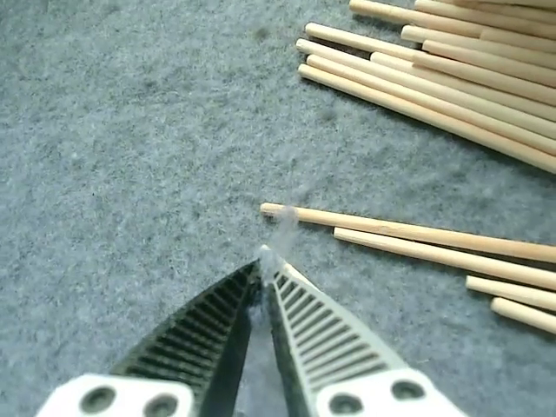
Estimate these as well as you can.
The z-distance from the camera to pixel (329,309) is 0.11 meters.
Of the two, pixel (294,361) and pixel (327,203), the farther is pixel (327,203).
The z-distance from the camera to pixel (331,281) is 0.17 meters.
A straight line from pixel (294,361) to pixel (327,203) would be 0.09 meters long.
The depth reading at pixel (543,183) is 0.15 meters.
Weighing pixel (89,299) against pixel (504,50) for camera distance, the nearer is pixel (504,50).
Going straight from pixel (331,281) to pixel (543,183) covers 0.09 meters.
